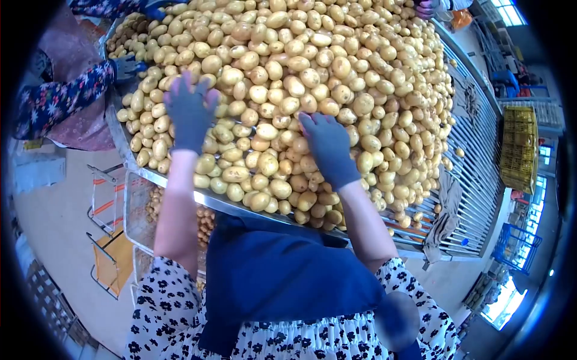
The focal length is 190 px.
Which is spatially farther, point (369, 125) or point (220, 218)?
point (220, 218)

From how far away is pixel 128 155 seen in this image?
352 millimetres

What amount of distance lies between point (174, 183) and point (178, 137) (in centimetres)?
8.1

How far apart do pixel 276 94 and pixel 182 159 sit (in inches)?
8.90

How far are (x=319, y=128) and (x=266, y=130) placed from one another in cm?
11.4

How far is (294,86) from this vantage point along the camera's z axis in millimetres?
336

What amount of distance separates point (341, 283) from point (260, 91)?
0.371m

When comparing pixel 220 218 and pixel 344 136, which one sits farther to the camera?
pixel 220 218

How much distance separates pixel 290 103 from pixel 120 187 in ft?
2.606

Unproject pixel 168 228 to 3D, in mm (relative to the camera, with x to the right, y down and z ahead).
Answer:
(-199, 89, 251)

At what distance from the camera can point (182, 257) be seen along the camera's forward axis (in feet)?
0.834

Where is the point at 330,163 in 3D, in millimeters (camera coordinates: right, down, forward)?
(73, -21, 320)

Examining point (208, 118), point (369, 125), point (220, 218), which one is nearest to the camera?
point (208, 118)

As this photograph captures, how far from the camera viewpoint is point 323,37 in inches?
12.79

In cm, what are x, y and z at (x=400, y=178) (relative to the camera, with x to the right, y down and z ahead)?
(33.0, 1.1, 47.7)

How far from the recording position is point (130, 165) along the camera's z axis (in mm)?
354

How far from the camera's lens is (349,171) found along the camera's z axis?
1.043 feet

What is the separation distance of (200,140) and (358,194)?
0.963 ft

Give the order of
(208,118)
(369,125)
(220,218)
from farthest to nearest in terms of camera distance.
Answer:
(220,218), (369,125), (208,118)

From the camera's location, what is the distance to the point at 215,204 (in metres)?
0.406

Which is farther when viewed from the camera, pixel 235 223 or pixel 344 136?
pixel 235 223

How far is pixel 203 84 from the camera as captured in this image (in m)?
0.305

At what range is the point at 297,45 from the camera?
0.302 metres
